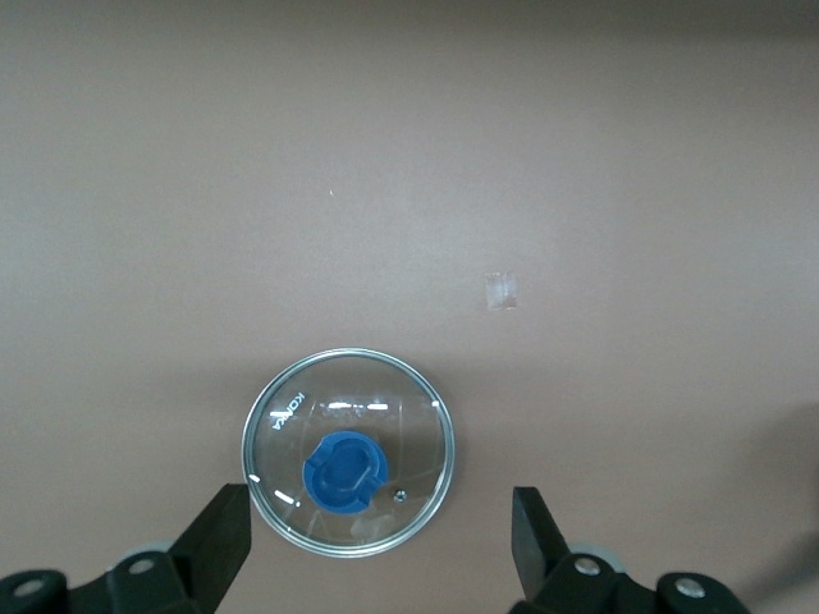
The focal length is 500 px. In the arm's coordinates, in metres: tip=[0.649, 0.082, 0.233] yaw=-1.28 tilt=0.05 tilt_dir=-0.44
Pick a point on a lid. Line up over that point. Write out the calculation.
Lid: at (348, 441)
Where the gripper would land: (390, 374)
Error right in the image ≈ -0.031 m
Error up in the image ≈ -0.040 m
Image right, in the arm's axes = (cos(yaw), sin(yaw)) = (cos(-1.28), sin(-1.28)) = (0.287, -0.958)
Image up, in the arm's axes = (-sin(yaw), cos(yaw)) = (0.958, 0.287)
Move = error right · image right + error up · image up = -0.031 · (0.287, -0.958) + (-0.040) · (0.958, 0.287) = (-0.047, 0.018) m
Goal = tip + move = (0.649, 0.082) + (-0.047, 0.018) = (0.602, 0.100) m
Distance to move = √((-0.047)² + 0.018²) = 0.050 m
Lined up before moving (within 0.02 m)? 0.050 ≥ 0.02, so no
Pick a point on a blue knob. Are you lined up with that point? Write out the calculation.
Blue knob: at (346, 470)
Where the gripper would land: (390, 374)
Error right in the image ≈ -0.034 m
Error up in the image ≈ -0.060 m
Image right, in the arm's axes = (cos(yaw), sin(yaw)) = (cos(-1.28), sin(-1.28)) = (0.287, -0.958)
Image up, in the arm's axes = (-sin(yaw), cos(yaw)) = (0.958, 0.287)
Move = error right · image right + error up · image up = -0.034 · (0.287, -0.958) + (-0.060) · (0.958, 0.287) = (-0.067, 0.015) m
Goal = tip + move = (0.649, 0.082) + (-0.067, 0.015) = (0.582, 0.097) m
Distance to move = √((-0.067)² + 0.015²) = 0.069 m
Lined up (within 0.02 m)? 0.069 ≥ 0.02, so no
